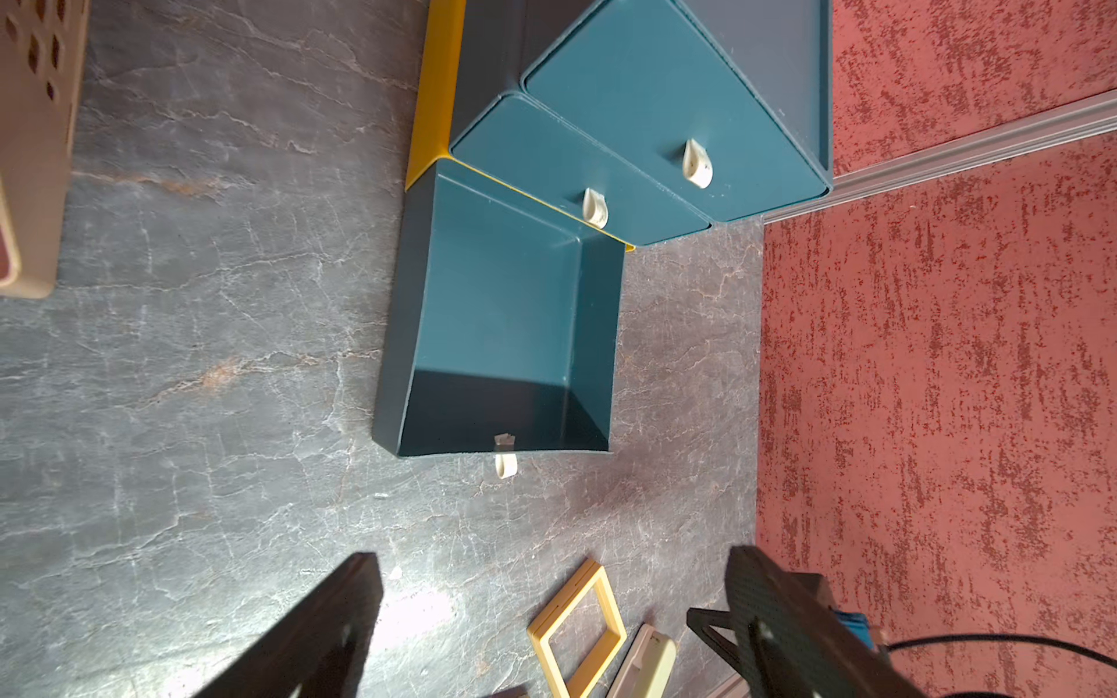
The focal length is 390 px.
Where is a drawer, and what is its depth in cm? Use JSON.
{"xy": [637, 78], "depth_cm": 16.7}
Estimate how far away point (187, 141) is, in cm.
22.0
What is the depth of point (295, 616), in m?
0.072
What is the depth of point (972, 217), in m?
0.553
